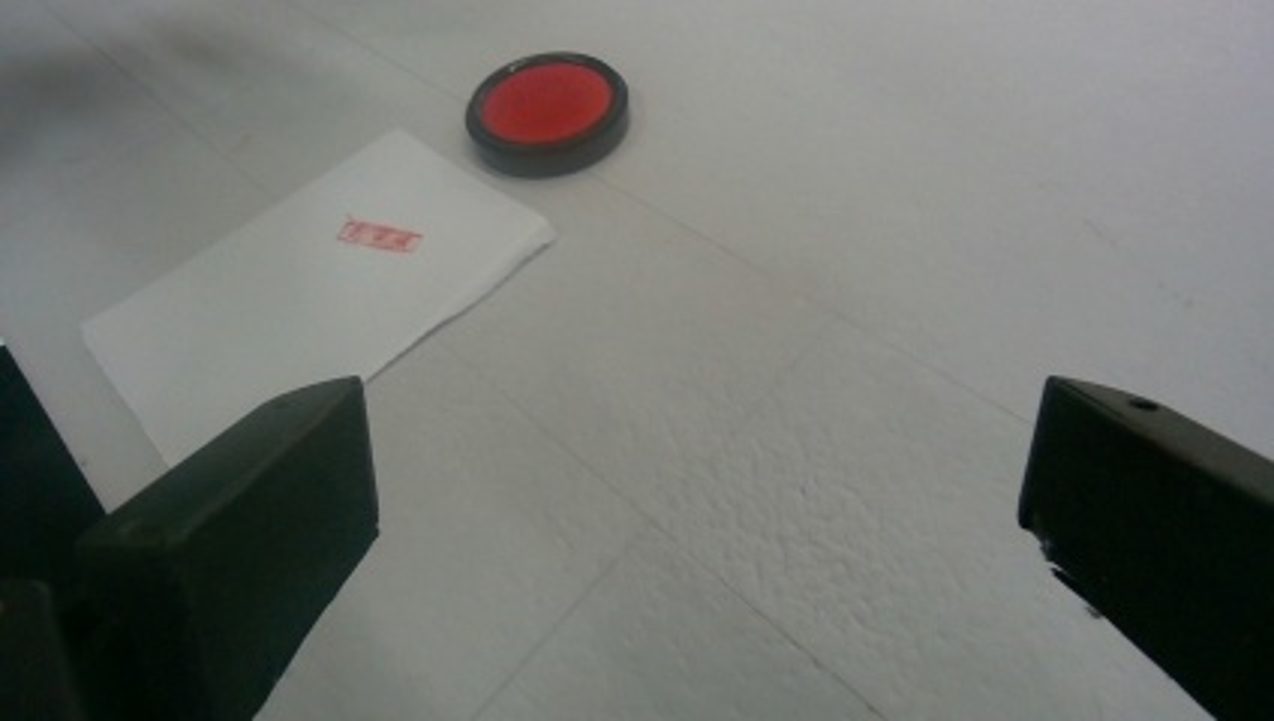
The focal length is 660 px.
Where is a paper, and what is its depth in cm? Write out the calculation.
Position in the image: (316, 307)
Opposite edges: (132, 410), (489, 186)
Apparent size = sqrt((489 - 132)^2 + (410 - 186)^2) = 421 px
Physical size ≈ 14.8 cm
Distance from the camera = focal length * physical size / apparent size = 660 * 14.8 / 421 = 23.2 cm
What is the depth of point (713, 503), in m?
0.183
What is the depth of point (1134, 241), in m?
0.219
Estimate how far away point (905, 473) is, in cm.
18.3
